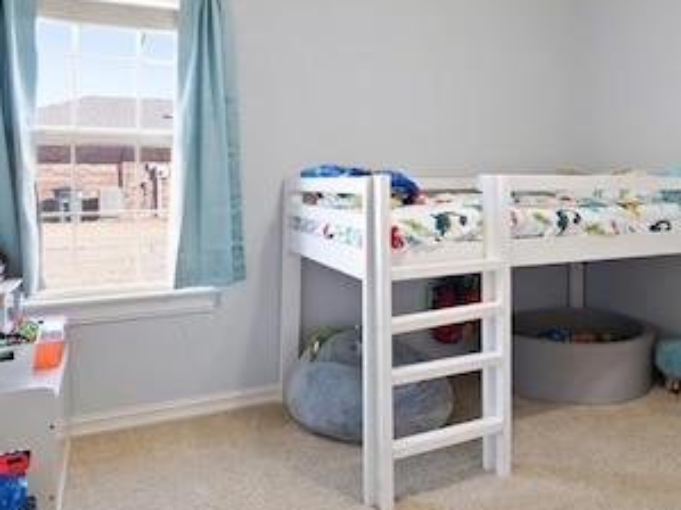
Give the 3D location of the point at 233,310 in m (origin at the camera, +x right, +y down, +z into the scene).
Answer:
(-0.50, 0.25, 3.30)

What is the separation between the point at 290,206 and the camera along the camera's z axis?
323cm

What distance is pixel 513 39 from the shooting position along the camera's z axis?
376 cm

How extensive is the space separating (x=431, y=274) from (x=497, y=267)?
28 centimetres

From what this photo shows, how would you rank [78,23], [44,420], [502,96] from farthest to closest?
1. [502,96]
2. [78,23]
3. [44,420]

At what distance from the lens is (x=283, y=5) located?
319 centimetres

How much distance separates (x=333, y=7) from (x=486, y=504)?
96.7 inches

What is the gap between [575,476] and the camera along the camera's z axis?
241 centimetres

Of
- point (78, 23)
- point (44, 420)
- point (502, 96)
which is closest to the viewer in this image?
point (44, 420)

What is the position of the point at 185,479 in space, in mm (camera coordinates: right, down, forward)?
(-547, 811, 2605)

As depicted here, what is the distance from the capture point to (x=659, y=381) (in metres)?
3.39

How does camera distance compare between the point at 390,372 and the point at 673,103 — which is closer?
the point at 390,372

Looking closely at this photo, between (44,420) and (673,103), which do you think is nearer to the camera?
(44,420)

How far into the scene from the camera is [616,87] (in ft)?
12.0

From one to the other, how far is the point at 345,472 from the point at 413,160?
173 cm

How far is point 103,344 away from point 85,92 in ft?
3.79

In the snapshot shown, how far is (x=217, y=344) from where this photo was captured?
3.28 meters

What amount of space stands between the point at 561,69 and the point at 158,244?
2.67 metres

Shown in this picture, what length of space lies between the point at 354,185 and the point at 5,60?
1.55 meters

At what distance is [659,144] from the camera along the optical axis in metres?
3.42

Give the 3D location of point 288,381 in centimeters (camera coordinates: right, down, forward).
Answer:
(-23, 59, 328)

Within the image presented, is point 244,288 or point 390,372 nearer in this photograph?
point 390,372

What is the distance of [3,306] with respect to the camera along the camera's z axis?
260 centimetres
